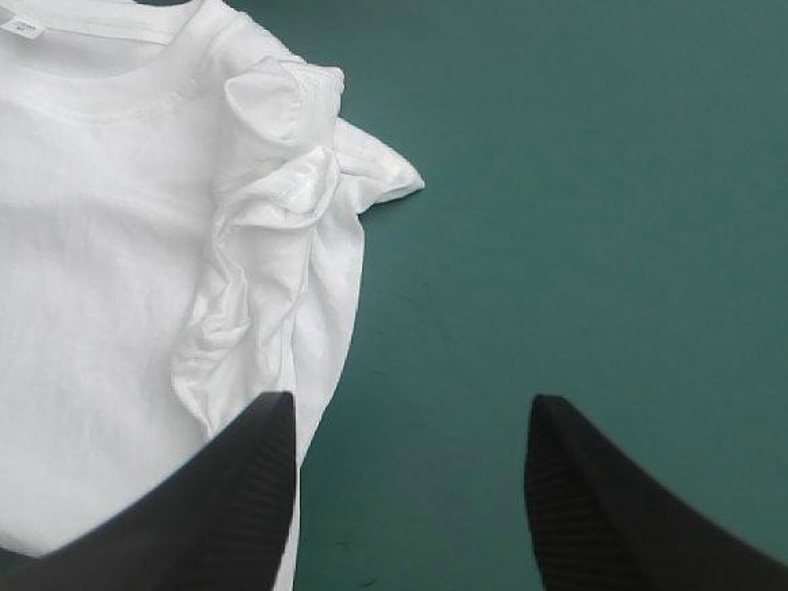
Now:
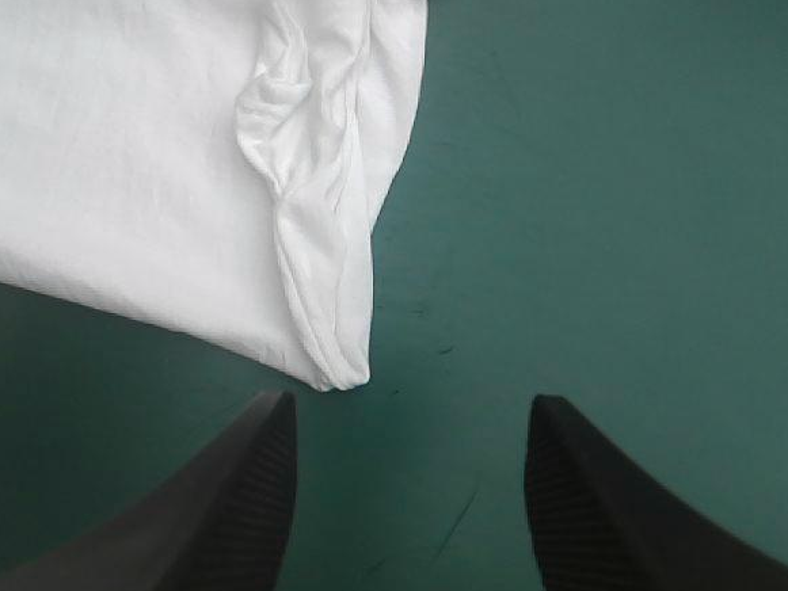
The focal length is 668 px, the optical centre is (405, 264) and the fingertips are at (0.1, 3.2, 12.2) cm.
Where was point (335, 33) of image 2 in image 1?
[275, 279]
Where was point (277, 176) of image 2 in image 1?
[210, 421]
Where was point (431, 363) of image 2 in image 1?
out of view
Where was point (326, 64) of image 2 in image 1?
[264, 310]
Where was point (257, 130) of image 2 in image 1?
[192, 374]
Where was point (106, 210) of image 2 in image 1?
[35, 447]
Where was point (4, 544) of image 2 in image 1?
out of view
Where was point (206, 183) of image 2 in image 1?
[139, 416]
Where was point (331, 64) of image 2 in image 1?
[269, 310]
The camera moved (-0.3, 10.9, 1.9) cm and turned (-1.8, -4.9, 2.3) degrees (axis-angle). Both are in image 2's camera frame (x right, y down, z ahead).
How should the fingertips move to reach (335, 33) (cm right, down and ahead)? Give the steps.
In image 1: (275, 279)
Lens distortion: small
With the camera's turn undone = (275, 279) rotated by (1.8, 4.9, -2.3) degrees = (334, 262)
Shift in y = 262 − 33 = 229 px
Pixels from centre = 262 − 264 = -2 px
Depth = (focal length × move down − pixels from centre × move ahead) / shift = (668 × 10.9 − (-2) × 1.9) / 229 = (7281.2 − (-3.8)) / 229 = 7285 / 229 = 31.8 cm
Right of the camera = (x − centre x) × depth / focal length = (335 − 405) × 31.8 / 668 = -3.3 cm
Down from the camera = (y − centre y) × depth / focal length = (33 − 264) × 31.8 / 668 = -11.0 cm
From the fingertips = (right, down, depth) − fingertips = (-3.3, -11.0, 31.8) − (0.1, 3.2, 12.2) = (-3.4, -14.2, 19.6) cm
Between the fingers? no
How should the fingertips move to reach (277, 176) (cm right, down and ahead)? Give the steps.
In image 1: (210, 421)
Lens distortion: small
With the camera's turn undone = (210, 421) rotated by (1.8, 4.9, -2.3) degrees = (278, 402)
Shift in y = 402 − 176 = 226 px
Pixels from centre = 402 − 264 = 138 px
Depth = (focal length × move down − pixels from centre × move ahead) / shift = (668 × 10.9 − 138 × 1.9) / 226 = (7281.2 − 262.2) / 226 = 7019 / 226 = 31.1 cm
Right of the camera = (x − centre x) × depth / focal length = (277 − 405) × 31.1 / 668 = -6.0 cm
Down from the camera = (y − centre y) × depth / focal length = (176 − 264) × 31.1 / 668 = -4.1 cm
From the fingertips = (right, down, depth) − fingertips = (-6.0, -4.1, 31.1) − (0.1, 3.2, 12.2) = (-6.1, -7.3, 18.9) cm
Between the fingers? no
